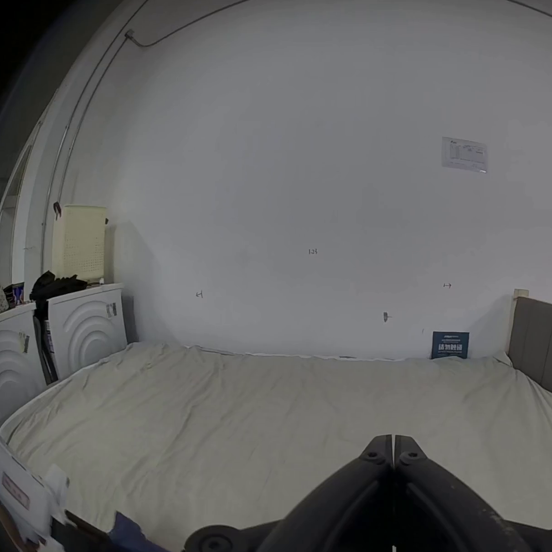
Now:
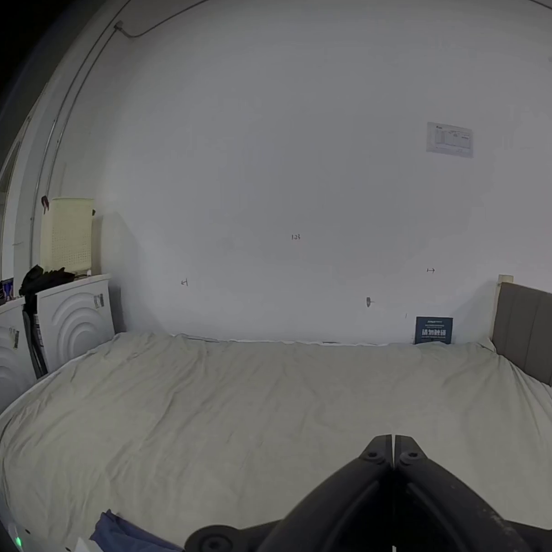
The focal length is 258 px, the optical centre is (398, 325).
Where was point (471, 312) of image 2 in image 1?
[487, 326]
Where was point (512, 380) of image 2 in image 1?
[530, 395]
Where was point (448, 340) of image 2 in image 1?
[464, 355]
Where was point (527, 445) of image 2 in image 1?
[548, 459]
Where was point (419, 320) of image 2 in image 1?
[436, 334]
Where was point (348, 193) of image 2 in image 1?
[365, 209]
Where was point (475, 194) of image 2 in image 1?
[490, 209]
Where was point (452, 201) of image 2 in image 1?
[468, 216]
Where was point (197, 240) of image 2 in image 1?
[213, 253]
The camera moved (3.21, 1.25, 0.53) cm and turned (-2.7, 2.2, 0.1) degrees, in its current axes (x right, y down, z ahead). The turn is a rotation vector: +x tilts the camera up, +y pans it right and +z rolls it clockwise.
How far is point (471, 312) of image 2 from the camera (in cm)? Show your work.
Same point in image 1: (487, 326)
Lens distortion: small
With the camera's turn undone = (487, 326) rotated by (2.7, -2.2, -0.1) degrees = (476, 314)
Disparity in x = 476 - 471 = 5 px, too small to triangulate
Depth ≈ 121.7 cm
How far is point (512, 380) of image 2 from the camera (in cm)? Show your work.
Same point in image 1: (530, 395)
Lens distortion: too large to triangulate
Depth ≈ 75.8 cm
